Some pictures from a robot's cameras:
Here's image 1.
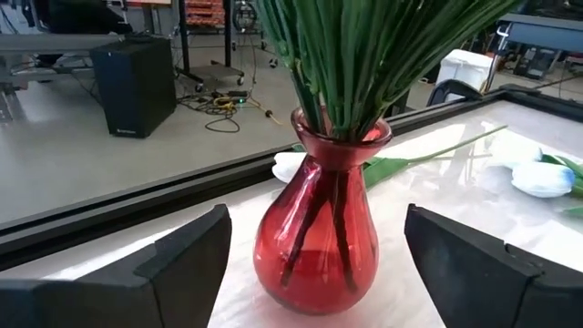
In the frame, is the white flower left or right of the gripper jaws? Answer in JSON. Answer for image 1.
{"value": "right"}
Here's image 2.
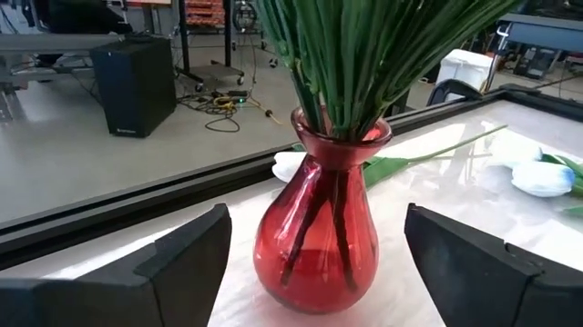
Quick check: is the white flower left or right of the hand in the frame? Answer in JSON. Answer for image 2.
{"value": "right"}
